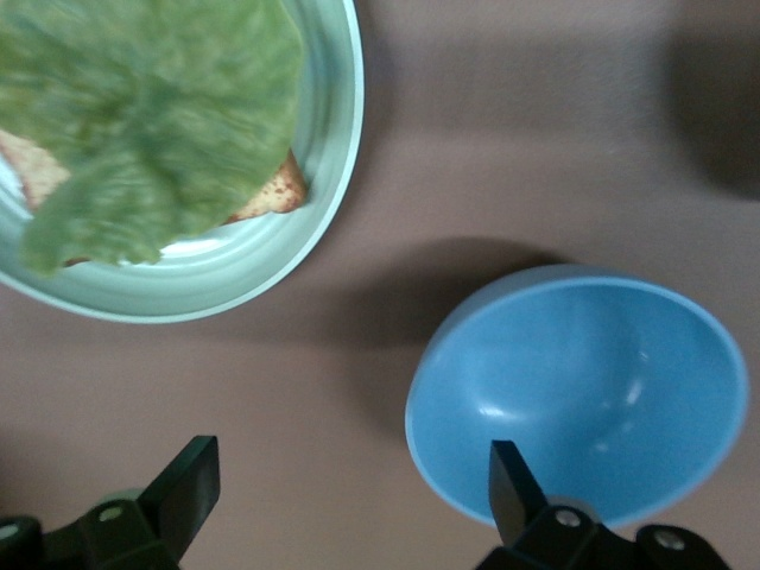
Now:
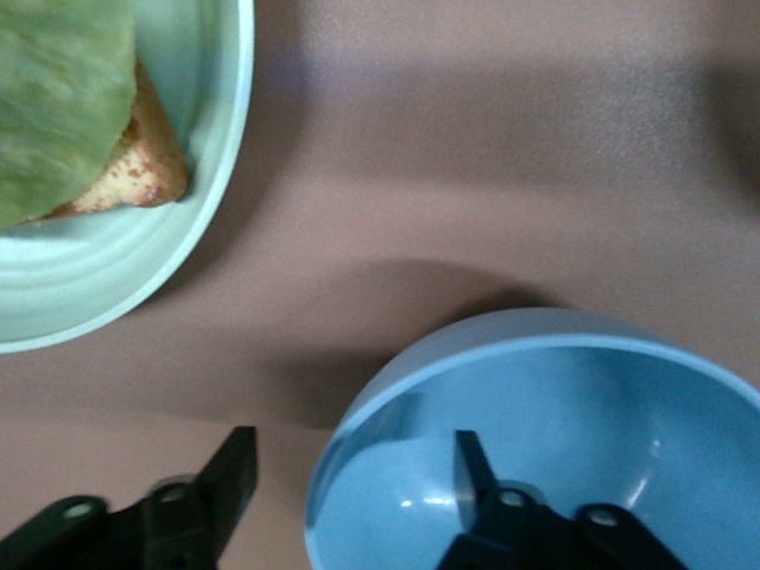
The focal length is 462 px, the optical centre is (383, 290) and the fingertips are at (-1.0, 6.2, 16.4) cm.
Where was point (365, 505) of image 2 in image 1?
[446, 415]
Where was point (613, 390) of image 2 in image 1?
[610, 319]
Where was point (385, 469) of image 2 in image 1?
[457, 388]
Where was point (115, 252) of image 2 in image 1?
[251, 245]
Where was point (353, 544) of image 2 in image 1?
[440, 442]
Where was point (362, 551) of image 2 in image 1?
[446, 447]
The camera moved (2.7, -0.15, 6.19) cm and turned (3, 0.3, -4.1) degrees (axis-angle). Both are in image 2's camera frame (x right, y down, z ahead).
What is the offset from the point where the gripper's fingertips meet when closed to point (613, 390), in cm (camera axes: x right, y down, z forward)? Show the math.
Same point in image 1: (610, 319)
Lens distortion: small
Without the rotation = (610, 319) rotated by (-3, -0.3, 4.1) degrees = (605, 359)
Shift in y = 359 − 390 = -31 px
Pixels from centre = 359 − 290 = 69 px
Depth = (focal length × move down − pixels from centre × move ahead) ÷ shift = (462 × (-0.15) − 69 × 6.19) ÷ (-31) = (-69.3 − 427.11) ÷ (-31) = -496.41 ÷ (-31) = 16.0 cm
Right of the camera = (x − centre x) × depth ÷ focal length = (613 − 383) × 16.0 ÷ 462 = 8.0 cm
Down from the camera = (y − centre y) × depth ÷ focal length = (390 − 290) × 16.0 ÷ 462 = 3.5 cm
Offset = (right, down, depth) − fingertips = (8.0, 3.5, 16.0) − (-1.0, 6.2, 16.4) = (9.0, -2.7, -0.4) cm
Would closing now pinch that exact spot? no
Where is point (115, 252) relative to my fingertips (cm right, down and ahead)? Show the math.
Same point in image 1: (251, 245)
Lens distortion: small
Without the rotation = (251, 245) rotated by (-3, -0.3, 4.1) degrees = (252, 260)
Shift in x = 252 − 115 = 137 px
Pixels from centre = 252 − 383 = -131 px
Depth = (focal length × move right − pixels from centre × move ahead) ÷ shift = (462 × 2.7 − (-131) × 6.19) ÷ 137 = (1247.4 − (-810.89)) ÷ 137 = 2058.29 ÷ 137 = 15.0 cm
Right of the camera = (x − centre x) × depth ÷ focal length = (115 − 383) × 15.0 ÷ 462 = -8.7 cm
Down from the camera = (y − centre y) × depth ÷ focal length = (252 − 290) × 15.0 ÷ 462 = -1.2 cm
Offset = (right, down, depth) − fingertips = (-8.7, -1.2, 15.0) − (-1.0, 6.2, 16.4) = (-7.7, -7.4, -1.4) cm
Would closing now pinch that exact spot? no
